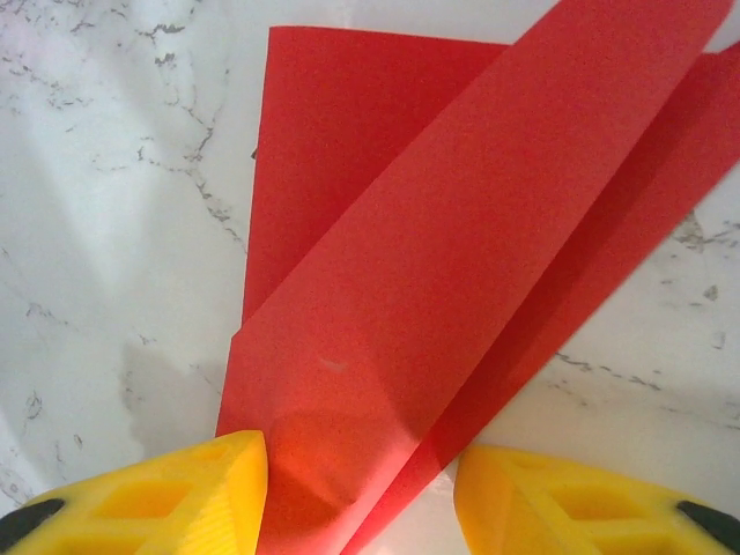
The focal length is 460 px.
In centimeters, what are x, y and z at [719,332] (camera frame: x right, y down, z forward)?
(5.3, 0.8, 6.8)

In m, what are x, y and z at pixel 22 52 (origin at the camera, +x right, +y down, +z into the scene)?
(-0.104, -0.069, 0.136)

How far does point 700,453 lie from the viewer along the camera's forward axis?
7.2cm

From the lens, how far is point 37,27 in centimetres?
13.0

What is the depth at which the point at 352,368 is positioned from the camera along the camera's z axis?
0.08m

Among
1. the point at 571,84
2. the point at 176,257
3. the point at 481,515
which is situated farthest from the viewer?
the point at 176,257

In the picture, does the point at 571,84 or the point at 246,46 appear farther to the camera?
the point at 246,46

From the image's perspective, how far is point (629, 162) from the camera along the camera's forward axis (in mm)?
66

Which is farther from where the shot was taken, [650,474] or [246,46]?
[246,46]

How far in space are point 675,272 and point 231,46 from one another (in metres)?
0.10

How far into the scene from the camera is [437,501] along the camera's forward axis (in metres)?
0.09

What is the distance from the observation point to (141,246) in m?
0.12

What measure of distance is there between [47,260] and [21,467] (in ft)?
0.29

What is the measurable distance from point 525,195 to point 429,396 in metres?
0.04

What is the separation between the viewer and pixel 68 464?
15.8 cm

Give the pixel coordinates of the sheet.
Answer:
(463, 231)

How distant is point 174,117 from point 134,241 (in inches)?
1.43

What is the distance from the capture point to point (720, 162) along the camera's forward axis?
0.206 feet
